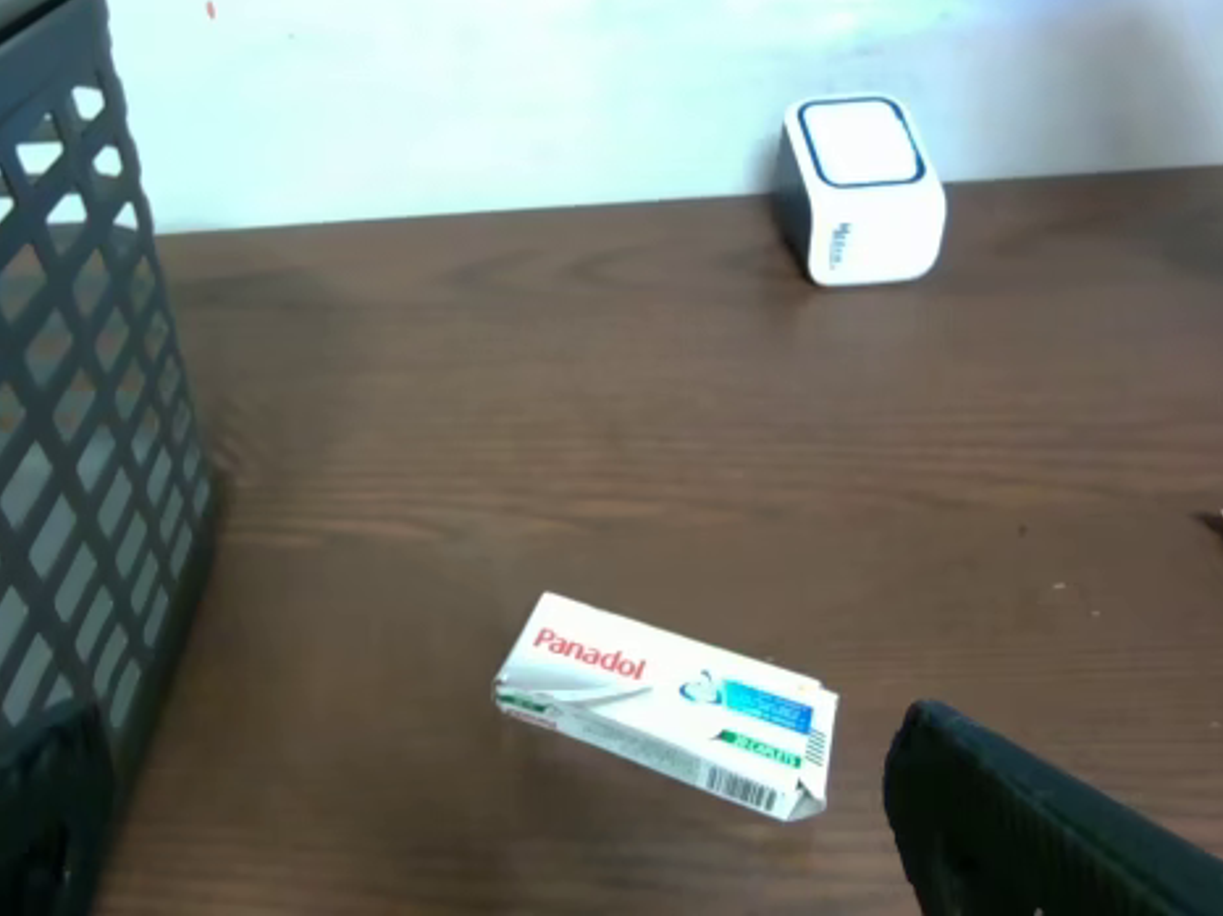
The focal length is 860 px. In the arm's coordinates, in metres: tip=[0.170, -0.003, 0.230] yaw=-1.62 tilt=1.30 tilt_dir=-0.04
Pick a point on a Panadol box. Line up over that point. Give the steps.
Panadol box: at (720, 720)
Going straight down, the gripper lands: below the image
Gap right in the image: about 0.074 m
Gap up in the image: about 0.126 m
Image right, in the arm's axes = (cos(yaw), sin(yaw)) = (cos(-1.62), sin(-1.62)) = (-0.049, -0.999)
Image up, in the arm's axes = (-sin(yaw), cos(yaw)) = (0.999, -0.049)
Move = gap right * image right + gap up * image up = 0.074 * (-0.049, -0.999) + 0.126 * (0.999, -0.049) = (0.122, -0.080) m
Goal = tip + move = (0.170, -0.003) + (0.122, -0.080) = (0.292, -0.083) m
Distance to move = sqrt(0.122^2 + (-0.080)^2) = 0.146 m
Lined up before the move (within 0.02 m)? 0.146 >= 0.02, so no
